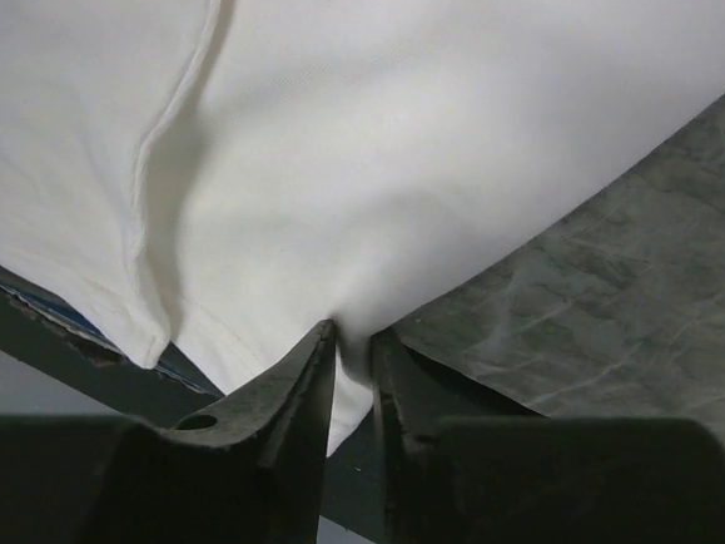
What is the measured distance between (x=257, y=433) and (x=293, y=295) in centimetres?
8.0

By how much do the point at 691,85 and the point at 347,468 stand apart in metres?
0.170

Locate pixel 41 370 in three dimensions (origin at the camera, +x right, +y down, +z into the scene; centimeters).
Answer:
(-15.2, 4.7, 23.4)

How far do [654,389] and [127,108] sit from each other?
0.157 metres

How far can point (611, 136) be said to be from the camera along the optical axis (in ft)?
0.313

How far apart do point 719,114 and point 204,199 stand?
0.122m

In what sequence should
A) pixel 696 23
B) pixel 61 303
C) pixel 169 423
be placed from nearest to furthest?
pixel 696 23 < pixel 61 303 < pixel 169 423

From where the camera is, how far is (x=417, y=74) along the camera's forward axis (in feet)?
0.335

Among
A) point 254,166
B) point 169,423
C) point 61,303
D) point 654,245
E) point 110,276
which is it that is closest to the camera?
point 654,245

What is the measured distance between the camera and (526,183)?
4.18 inches

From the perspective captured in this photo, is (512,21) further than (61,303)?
No

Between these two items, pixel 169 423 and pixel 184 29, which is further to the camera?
pixel 169 423

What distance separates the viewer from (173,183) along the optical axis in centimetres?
13.9

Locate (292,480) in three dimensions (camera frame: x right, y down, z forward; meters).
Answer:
(-0.012, 0.035, 0.083)

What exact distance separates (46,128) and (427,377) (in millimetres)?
129

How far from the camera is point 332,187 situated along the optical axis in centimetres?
12.2

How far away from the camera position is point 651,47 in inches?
3.34

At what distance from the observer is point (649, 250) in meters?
0.107

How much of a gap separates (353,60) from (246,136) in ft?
0.118

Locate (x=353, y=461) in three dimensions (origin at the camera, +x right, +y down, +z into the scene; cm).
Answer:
(-0.3, 7.4, 19.2)

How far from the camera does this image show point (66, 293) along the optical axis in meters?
0.175

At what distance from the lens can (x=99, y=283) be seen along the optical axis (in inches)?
6.59

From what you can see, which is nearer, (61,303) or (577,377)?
(577,377)
